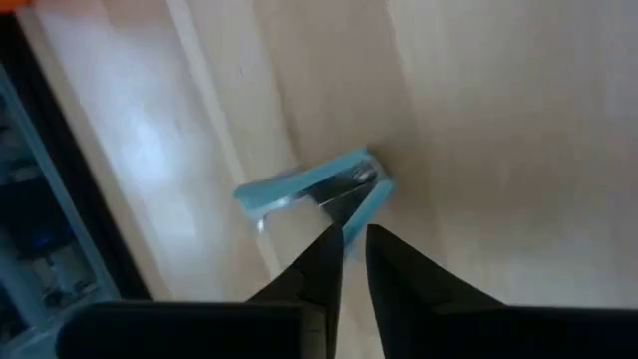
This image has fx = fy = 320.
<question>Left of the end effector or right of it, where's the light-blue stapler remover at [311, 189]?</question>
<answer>left</answer>
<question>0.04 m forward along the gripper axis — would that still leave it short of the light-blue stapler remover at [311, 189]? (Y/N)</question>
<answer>N</answer>
